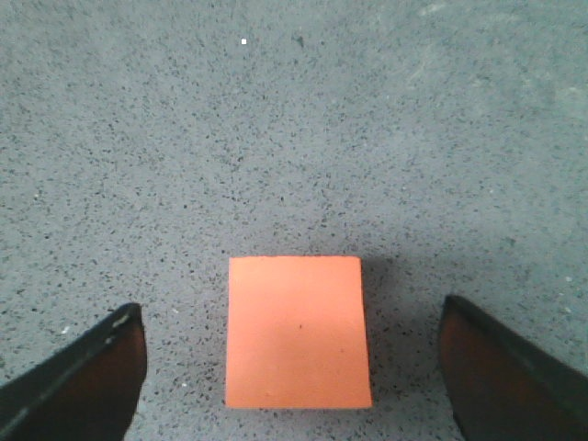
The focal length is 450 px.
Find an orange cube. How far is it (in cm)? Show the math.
Pixel: (297, 344)
Edge pixels: (298, 256), (298, 407)
Size in pixels = 407 - 256 = 151 px
Real size ≈ 6.2 cm
Distance from the camera = focal length * real size / size in pixels = 450 * 6.2 / 151 = 18.5 cm
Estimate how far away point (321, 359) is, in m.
0.186
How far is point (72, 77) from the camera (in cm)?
31.8
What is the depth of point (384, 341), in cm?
25.1
